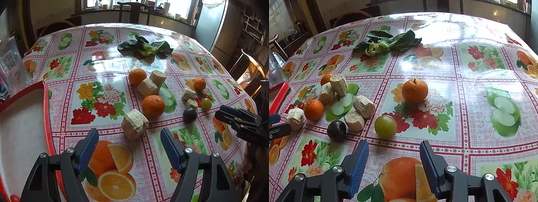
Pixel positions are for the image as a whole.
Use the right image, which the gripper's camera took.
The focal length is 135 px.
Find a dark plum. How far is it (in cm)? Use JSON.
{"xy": [336, 130], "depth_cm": 15.6}
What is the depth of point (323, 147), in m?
0.165
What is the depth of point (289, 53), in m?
1.024
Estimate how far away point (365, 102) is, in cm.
17.2
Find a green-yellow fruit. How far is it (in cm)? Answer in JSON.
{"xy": [385, 126], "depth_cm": 14.6}
